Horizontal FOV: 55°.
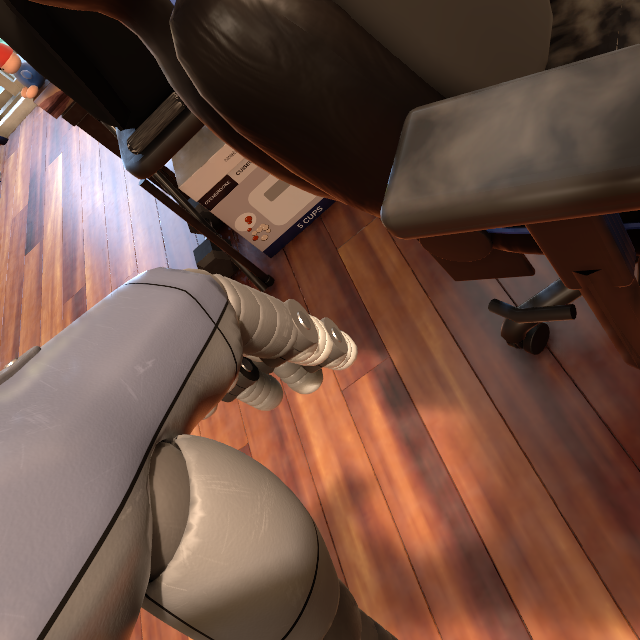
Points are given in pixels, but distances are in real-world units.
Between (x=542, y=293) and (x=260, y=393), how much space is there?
2.537 feet

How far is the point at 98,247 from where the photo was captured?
2173 mm

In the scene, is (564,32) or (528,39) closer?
(528,39)

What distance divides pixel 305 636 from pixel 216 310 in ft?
0.216

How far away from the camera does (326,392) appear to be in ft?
4.061

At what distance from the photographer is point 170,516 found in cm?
9.2

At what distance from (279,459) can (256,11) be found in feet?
3.194

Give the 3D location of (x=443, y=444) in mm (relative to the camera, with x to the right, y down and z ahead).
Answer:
(209, 211, 1032)

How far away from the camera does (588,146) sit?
11.36 inches

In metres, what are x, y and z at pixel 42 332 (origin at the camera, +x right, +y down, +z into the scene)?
(-0.975, 0.044, 2.143)

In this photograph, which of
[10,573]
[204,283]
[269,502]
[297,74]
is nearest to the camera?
[10,573]

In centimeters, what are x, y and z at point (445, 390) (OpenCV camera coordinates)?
(22.1, 12.4, 107.5)

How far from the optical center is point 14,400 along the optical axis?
0.288 feet

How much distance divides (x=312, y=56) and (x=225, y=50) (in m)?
0.058

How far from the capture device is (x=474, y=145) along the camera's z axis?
1.093ft

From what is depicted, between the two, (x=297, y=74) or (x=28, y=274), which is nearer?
(x=297, y=74)

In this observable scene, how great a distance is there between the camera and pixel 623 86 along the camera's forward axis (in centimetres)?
29.2

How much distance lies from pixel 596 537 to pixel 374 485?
0.372 m

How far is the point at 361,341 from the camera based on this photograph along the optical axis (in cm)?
124.1

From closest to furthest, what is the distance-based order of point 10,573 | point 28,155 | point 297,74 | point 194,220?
point 10,573, point 297,74, point 194,220, point 28,155

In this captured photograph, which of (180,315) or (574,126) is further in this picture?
(574,126)

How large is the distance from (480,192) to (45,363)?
0.862 ft

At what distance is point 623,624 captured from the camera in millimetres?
773
